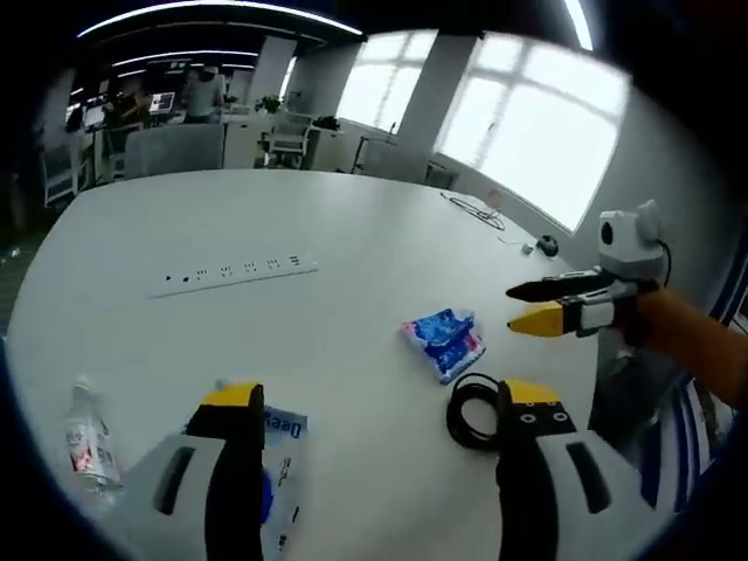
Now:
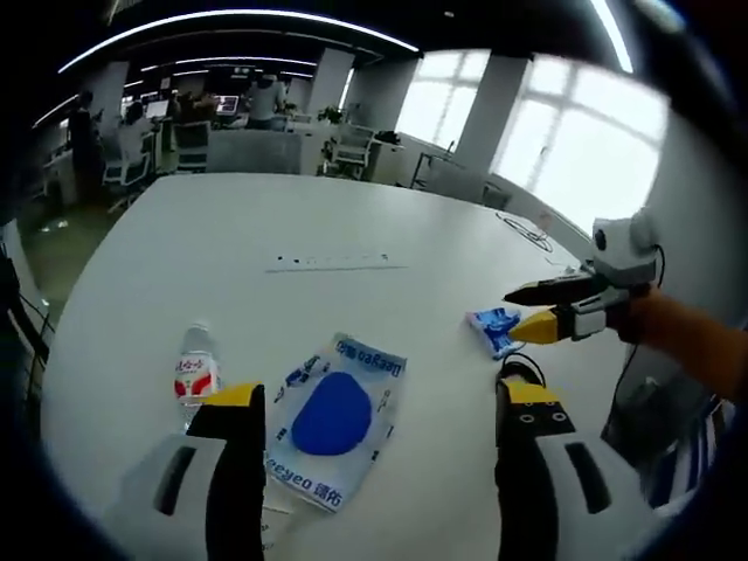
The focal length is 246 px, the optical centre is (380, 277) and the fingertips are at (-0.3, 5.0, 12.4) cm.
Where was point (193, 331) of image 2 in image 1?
[77, 389]
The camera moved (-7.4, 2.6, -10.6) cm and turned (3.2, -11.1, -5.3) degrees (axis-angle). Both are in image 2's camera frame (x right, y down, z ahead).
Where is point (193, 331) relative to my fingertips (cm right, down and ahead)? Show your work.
In image 1: (77, 389)
Lens distortion: too large to triangulate
Depth by eye ≈ 22.0 cm
Right of the camera ≈ -21.8 cm
Down from the camera ≈ 6.2 cm
From the fingertips = (right, down, depth) - fingertips = (-21.8, 6.2, 22.0) - (-0.3, 5.0, 12.4) = (-21.5, 1.2, 9.6) cm
Would closing now pinch that exact spot? no
